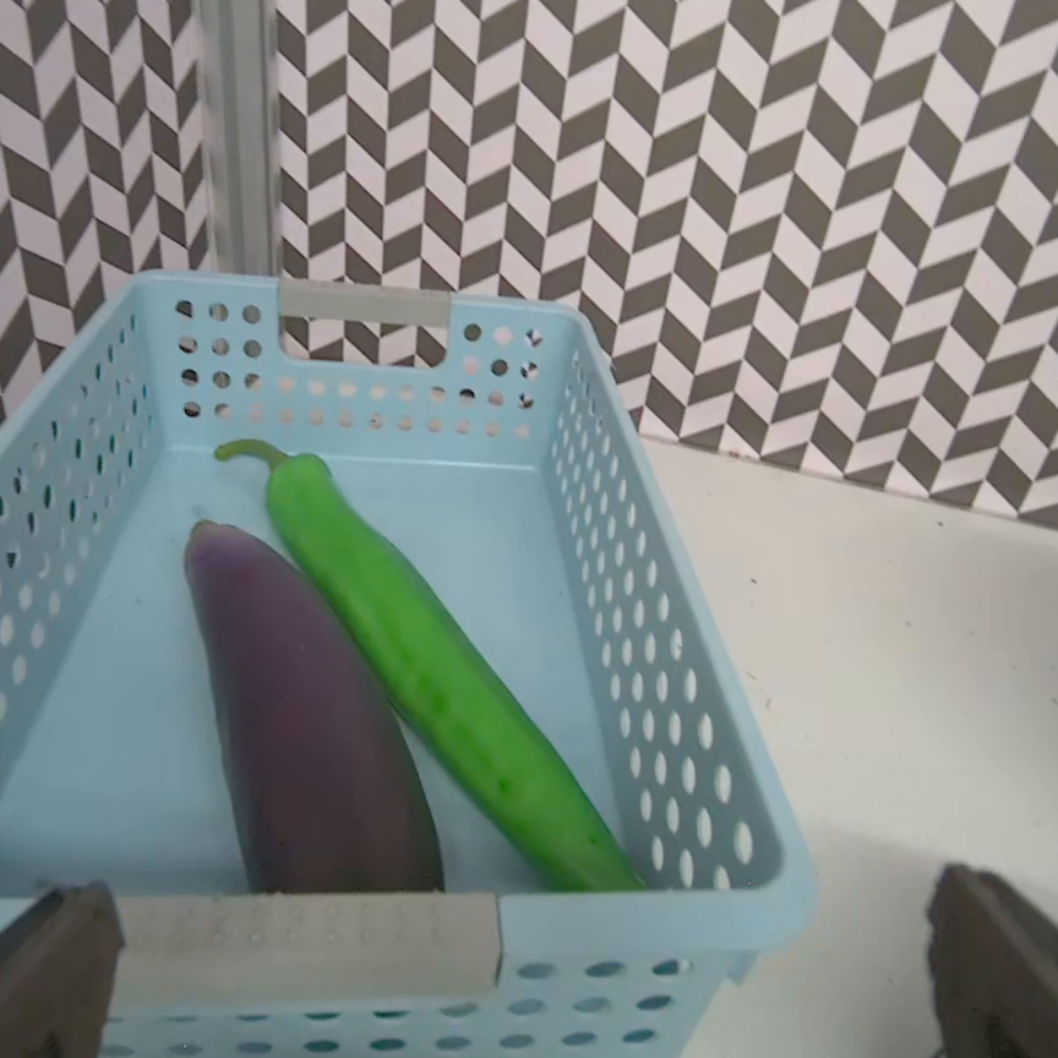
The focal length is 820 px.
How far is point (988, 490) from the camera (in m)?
0.475
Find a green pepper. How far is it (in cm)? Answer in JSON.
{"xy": [445, 686], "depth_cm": 27.8}
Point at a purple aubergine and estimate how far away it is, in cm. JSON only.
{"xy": [314, 752], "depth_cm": 23.8}
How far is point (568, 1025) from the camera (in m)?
0.189
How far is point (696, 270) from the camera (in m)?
0.463
